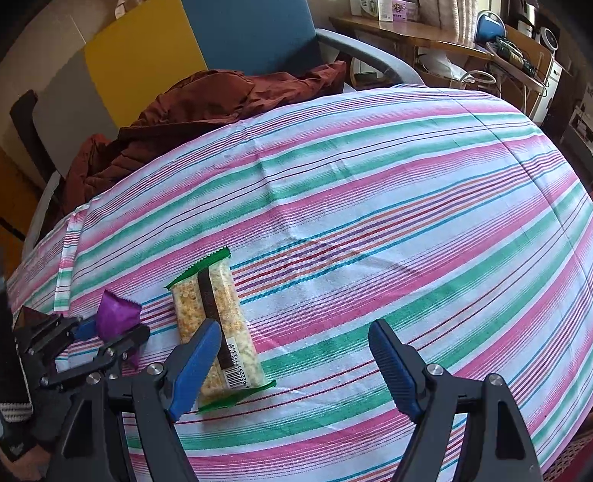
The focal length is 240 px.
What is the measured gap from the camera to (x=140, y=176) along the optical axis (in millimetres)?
271

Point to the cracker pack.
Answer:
[212,314]

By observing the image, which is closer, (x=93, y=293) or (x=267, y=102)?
(x=93, y=293)

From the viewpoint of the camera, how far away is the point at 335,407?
0.123 meters

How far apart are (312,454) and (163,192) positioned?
0.968 feet

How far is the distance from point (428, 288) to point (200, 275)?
172 mm

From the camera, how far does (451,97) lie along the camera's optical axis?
0.272 meters

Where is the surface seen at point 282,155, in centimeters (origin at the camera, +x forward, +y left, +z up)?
(23.7, 1.4, 9.1)

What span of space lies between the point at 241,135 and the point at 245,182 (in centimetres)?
8.6

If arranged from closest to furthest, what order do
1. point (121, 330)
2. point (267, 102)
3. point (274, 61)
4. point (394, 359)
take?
1. point (394, 359)
2. point (121, 330)
3. point (267, 102)
4. point (274, 61)

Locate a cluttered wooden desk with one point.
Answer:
(414, 32)

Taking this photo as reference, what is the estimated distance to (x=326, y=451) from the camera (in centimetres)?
10.6

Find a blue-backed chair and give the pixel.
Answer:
(254,29)

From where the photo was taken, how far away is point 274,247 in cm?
18.7

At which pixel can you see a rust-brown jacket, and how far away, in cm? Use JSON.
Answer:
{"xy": [193, 108], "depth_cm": 33.4}

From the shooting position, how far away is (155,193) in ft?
0.807

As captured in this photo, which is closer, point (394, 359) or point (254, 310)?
point (394, 359)

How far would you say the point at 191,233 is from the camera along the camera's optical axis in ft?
0.678

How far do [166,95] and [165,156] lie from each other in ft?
0.596

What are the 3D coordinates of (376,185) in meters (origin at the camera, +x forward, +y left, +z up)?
(0.201, -0.072, 0.051)

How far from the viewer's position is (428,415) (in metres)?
0.047
